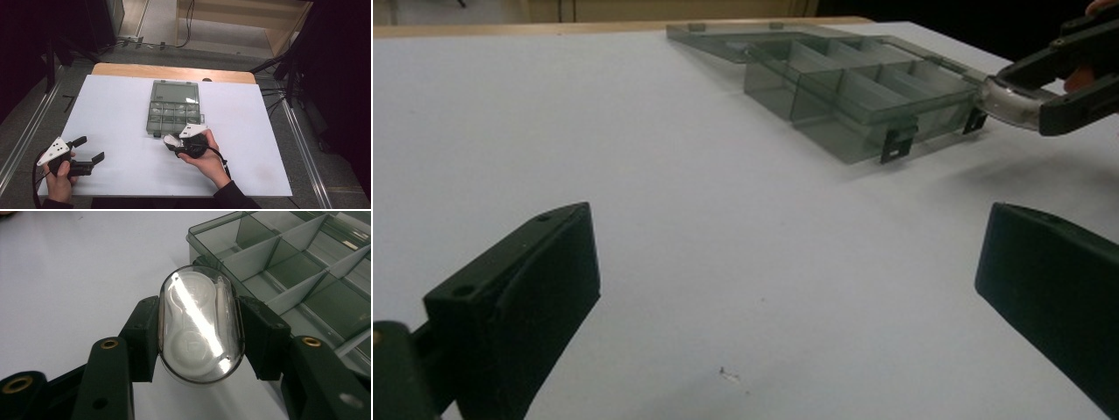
Depth of the spot at (x=495, y=124) from the viewer? In centimeters, please. Round it. Answer: The depth is 24 centimetres.
Depth of the spot at (x=714, y=185) from the viewer? In centimeters, please. Round it. Answer: The depth is 23 centimetres.
Depth of the spot at (x=762, y=372) from the viewer? In centimeters, please. Round it. Answer: The depth is 14 centimetres.
Depth of the spot at (x=596, y=209) from the viewer? In centimeters, please. Round it. Answer: The depth is 19 centimetres.
